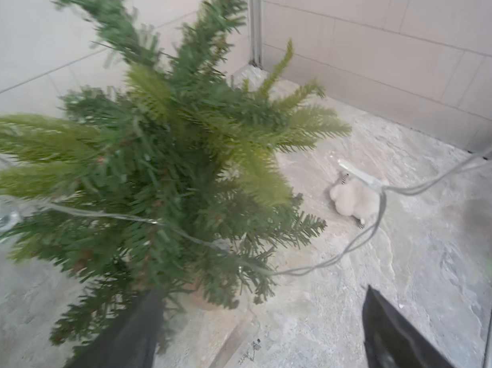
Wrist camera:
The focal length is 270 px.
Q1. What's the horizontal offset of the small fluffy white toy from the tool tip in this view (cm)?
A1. 17.1 cm to the right

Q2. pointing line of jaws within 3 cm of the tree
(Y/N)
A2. N

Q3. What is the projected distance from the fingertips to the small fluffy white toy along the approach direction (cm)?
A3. about 32.6 cm

